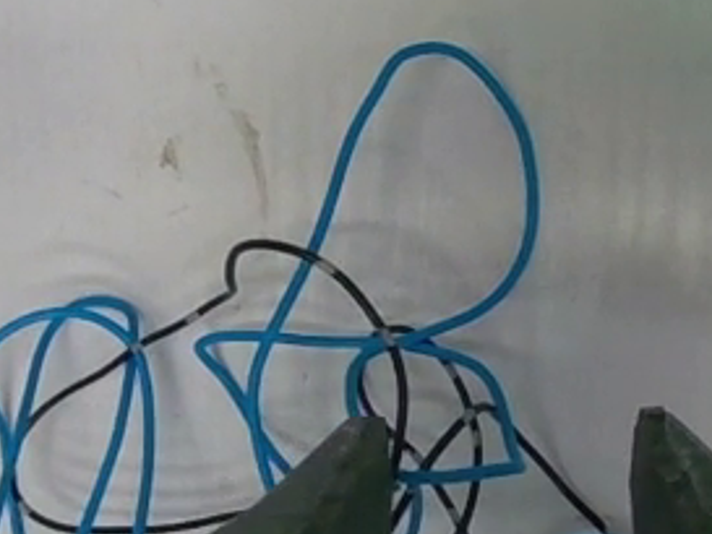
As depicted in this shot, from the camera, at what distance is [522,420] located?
188mm

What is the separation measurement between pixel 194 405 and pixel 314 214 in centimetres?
4.2

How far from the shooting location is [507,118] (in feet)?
0.615

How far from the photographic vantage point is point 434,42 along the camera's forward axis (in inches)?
7.55

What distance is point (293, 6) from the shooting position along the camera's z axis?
201 mm

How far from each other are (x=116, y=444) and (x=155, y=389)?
1.4 centimetres

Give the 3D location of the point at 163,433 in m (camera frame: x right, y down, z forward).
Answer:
(-0.035, 0.030, 0.213)

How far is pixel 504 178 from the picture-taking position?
18.8 centimetres

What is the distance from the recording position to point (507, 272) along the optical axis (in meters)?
0.188

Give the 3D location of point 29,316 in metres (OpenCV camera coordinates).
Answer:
(-0.061, 0.009, 0.222)

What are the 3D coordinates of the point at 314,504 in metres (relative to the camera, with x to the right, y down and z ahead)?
(-0.004, 0.022, 0.108)

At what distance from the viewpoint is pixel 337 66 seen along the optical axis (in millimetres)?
198

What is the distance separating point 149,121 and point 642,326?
97 millimetres

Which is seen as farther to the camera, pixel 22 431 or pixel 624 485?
pixel 22 431

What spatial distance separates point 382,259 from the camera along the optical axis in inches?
7.73

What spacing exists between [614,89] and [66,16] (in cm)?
10.3

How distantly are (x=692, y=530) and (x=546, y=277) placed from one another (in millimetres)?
92

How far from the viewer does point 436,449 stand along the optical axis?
194mm

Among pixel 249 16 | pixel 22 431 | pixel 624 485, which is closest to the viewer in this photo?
pixel 624 485

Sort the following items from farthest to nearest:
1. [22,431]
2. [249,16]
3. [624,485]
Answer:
[22,431], [249,16], [624,485]

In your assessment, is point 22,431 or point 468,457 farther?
point 22,431

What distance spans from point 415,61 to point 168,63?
0.154 feet

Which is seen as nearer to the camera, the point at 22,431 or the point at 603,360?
the point at 603,360
